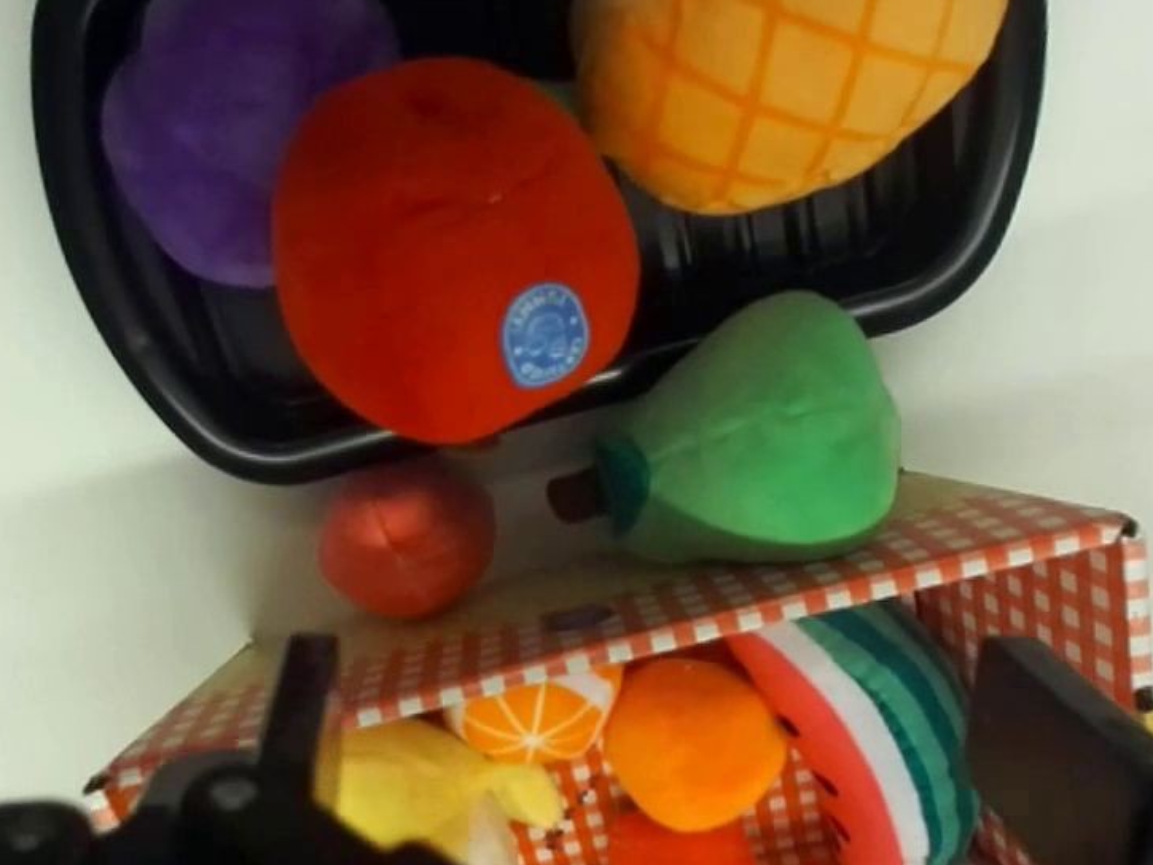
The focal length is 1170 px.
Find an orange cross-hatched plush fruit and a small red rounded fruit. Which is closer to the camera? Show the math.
Orange cross-hatched plush fruit: pixel (792, 69), depth ≈ 23.9 cm
Small red rounded fruit: pixel (406, 539), depth ≈ 32.2 cm
Comparison: 23.9 < 32.2
Answer: orange cross-hatched plush fruit
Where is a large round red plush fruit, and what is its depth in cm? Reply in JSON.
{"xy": [433, 254], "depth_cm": 22.2}
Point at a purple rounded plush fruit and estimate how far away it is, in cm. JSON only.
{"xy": [233, 126], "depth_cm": 26.4}
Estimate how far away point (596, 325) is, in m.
0.24
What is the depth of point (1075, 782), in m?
0.13
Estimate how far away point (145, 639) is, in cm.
39.5
